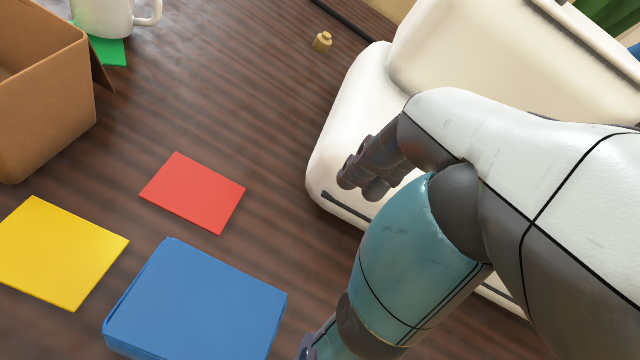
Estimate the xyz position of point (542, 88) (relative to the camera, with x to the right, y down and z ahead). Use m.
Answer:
(0.296, -0.122, 0.434)

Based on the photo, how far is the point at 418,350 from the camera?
444 millimetres

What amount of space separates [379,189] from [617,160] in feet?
0.621

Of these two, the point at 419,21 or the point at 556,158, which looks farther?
the point at 419,21

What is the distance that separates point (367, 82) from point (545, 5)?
0.754 feet

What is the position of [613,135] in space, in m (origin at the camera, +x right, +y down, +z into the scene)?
(0.061, -0.009, 0.068)

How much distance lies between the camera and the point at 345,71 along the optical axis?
72.4 centimetres

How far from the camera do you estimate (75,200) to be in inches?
13.88

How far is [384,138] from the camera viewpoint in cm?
17.6

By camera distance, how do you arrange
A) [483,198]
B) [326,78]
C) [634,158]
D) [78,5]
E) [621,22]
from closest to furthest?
[634,158], [483,198], [78,5], [326,78], [621,22]

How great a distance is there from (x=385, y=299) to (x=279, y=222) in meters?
0.356

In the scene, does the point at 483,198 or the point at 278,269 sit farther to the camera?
the point at 278,269

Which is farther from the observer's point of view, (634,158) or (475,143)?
(475,143)

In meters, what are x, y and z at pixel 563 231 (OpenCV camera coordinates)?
(0.048, 0.010, 0.065)

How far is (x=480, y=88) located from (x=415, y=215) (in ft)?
1.422

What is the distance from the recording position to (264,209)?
1.479ft

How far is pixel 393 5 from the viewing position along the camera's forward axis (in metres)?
2.492

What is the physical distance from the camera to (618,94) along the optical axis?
1.396 ft

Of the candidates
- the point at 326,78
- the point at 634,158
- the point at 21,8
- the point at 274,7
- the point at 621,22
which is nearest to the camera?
the point at 634,158

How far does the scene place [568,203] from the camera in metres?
0.066

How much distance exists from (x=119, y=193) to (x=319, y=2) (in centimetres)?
66.5

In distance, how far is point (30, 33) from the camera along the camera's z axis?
33.3 centimetres

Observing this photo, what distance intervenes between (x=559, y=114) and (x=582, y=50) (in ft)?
0.273
